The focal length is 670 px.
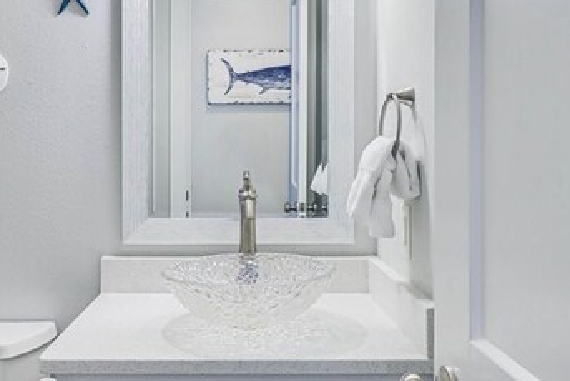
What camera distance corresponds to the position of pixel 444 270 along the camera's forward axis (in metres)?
0.84

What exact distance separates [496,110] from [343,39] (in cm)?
116

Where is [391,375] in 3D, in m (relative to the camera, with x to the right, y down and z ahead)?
(0.20, 0.34, 1.27)

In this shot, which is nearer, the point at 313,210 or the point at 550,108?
the point at 550,108

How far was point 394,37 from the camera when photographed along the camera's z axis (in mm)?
1607

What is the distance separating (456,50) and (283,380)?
0.73 m

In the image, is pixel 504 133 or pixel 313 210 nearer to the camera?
pixel 504 133

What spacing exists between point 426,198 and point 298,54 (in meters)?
0.64

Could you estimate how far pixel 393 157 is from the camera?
139cm

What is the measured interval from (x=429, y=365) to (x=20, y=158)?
1.16 metres

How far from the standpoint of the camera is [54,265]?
178 cm

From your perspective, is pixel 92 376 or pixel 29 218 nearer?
pixel 92 376

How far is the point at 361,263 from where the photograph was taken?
5.97ft

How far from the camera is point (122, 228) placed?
5.88 feet

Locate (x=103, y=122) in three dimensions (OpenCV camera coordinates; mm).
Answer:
(-488, -184, 1775)

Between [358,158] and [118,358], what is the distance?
0.88 m

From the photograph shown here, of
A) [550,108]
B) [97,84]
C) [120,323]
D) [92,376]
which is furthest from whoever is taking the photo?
[97,84]

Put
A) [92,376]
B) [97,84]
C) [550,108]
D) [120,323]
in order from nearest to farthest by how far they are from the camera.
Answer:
[550,108] → [92,376] → [120,323] → [97,84]

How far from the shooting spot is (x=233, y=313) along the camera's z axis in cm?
137

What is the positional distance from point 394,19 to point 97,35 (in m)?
0.78

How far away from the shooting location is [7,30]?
174cm

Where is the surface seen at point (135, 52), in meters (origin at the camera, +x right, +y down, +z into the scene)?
(-0.40, -0.37, 1.76)

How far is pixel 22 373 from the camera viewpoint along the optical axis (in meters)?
1.63
